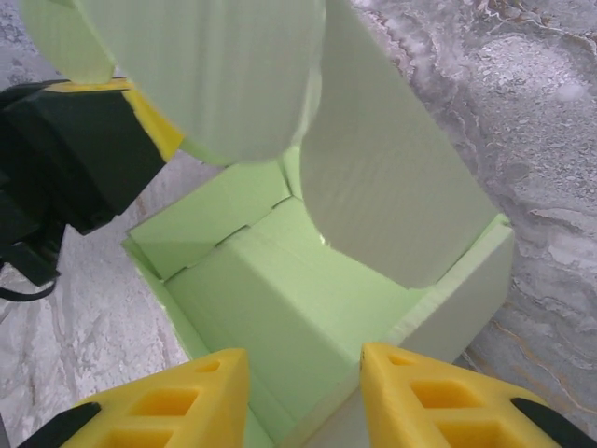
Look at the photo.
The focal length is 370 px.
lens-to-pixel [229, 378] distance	3 inches
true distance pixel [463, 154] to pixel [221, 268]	6 inches
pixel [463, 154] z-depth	8 inches
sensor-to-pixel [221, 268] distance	9 inches
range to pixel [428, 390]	3 inches
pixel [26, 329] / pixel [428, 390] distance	15 inches
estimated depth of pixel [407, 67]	10 inches
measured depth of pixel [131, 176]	7 inches
